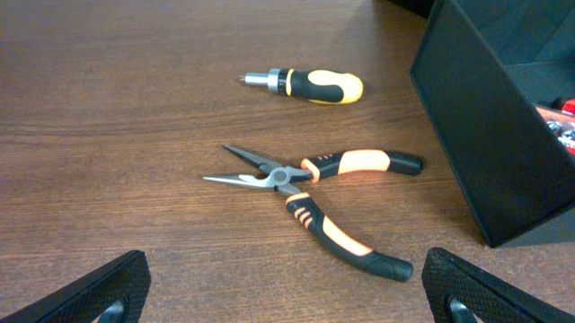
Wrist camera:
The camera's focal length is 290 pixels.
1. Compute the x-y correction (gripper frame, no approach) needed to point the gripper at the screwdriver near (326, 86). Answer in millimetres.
right by 33, up by 20
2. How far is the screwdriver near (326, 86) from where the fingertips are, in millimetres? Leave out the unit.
188
